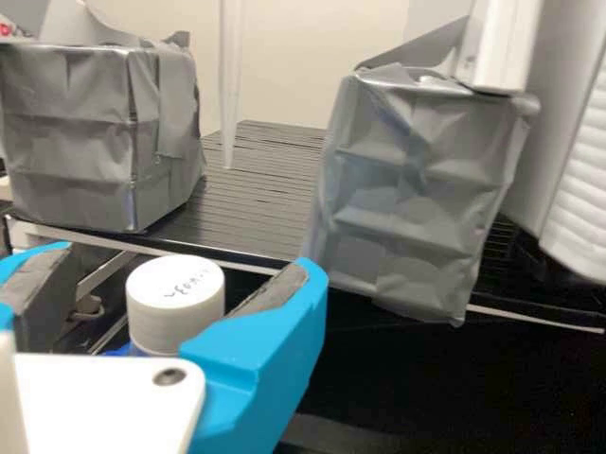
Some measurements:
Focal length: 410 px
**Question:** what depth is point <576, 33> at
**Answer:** about 0.194m

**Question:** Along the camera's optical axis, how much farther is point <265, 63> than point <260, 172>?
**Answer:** about 0.336m

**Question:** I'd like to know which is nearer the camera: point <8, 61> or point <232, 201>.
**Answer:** point <8, 61>

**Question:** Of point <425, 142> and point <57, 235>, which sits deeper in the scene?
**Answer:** point <57, 235>

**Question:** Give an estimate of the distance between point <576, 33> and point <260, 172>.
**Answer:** about 0.304m

